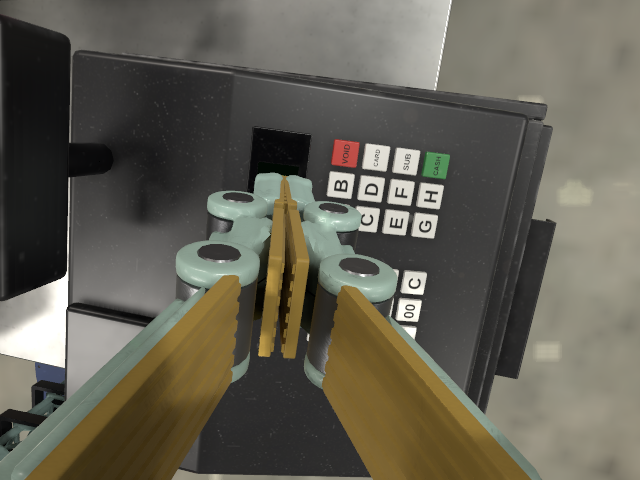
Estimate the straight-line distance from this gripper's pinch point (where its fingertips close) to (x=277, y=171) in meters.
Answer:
0.163

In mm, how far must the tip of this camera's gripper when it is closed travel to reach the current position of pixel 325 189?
171

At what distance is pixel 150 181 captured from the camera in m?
0.365

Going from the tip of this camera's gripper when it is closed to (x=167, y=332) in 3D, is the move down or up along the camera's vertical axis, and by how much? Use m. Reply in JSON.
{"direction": "down", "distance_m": 0.023}

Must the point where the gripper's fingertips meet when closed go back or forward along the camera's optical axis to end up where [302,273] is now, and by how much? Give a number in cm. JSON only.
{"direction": "back", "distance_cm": 7.0}

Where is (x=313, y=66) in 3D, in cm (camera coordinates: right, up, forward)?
(-0.7, 18.8, 52.1)

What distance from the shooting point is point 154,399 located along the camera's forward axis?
0.262 feet

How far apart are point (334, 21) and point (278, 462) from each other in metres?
0.438

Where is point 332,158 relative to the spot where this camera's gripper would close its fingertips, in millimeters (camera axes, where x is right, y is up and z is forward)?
(26, 55, 159)

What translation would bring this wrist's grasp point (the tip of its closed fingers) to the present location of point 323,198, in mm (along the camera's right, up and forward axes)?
(19, 26, 168)

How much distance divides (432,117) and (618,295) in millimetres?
1236

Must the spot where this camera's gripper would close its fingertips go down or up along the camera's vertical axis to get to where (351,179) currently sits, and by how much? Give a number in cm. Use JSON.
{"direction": "up", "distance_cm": 4.0}

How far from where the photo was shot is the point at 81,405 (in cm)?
6.8

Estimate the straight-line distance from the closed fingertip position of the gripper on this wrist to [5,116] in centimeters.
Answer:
17.5

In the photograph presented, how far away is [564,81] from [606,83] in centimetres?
10.1

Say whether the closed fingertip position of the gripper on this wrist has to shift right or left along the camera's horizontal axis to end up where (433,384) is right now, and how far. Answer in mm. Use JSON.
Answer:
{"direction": "right", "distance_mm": 37}

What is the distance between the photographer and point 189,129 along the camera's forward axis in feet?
1.152

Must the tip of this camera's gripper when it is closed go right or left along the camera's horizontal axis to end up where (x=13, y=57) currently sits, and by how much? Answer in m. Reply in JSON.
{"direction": "left", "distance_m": 0.148}

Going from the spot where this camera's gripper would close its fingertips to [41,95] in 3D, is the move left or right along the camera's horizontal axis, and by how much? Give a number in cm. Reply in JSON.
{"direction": "left", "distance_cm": 14.7}

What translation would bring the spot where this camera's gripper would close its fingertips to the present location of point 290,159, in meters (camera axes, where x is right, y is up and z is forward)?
(-0.005, 0.053, 0.156)
